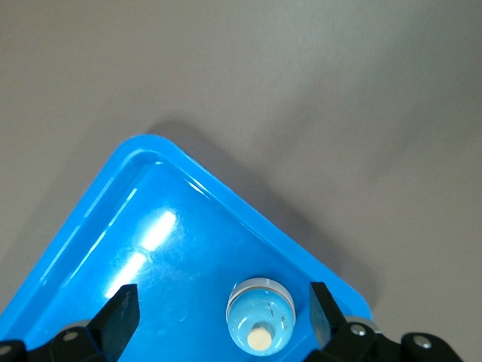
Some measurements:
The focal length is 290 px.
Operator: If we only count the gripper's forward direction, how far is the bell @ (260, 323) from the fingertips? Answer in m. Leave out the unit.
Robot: 0.073
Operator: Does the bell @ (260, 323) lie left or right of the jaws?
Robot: right
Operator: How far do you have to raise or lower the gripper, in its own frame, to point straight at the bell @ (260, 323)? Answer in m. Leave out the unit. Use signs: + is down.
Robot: 0.068
